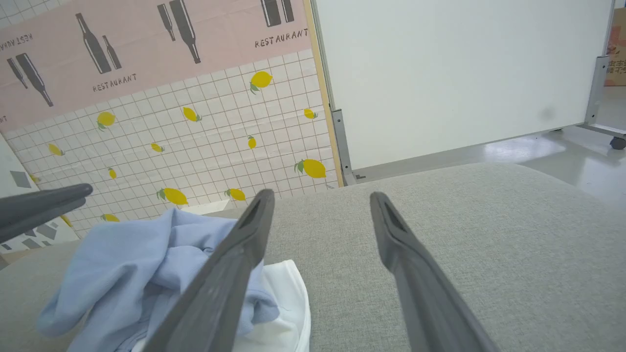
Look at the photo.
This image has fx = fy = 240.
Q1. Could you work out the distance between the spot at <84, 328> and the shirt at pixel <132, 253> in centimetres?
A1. ~6.5 centimeters

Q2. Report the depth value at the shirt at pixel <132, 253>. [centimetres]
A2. ~22.5 centimeters

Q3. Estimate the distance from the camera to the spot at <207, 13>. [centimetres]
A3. ~72.6 centimeters

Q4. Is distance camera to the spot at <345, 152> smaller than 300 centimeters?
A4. Yes

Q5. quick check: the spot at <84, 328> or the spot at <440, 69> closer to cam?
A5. The spot at <84, 328>

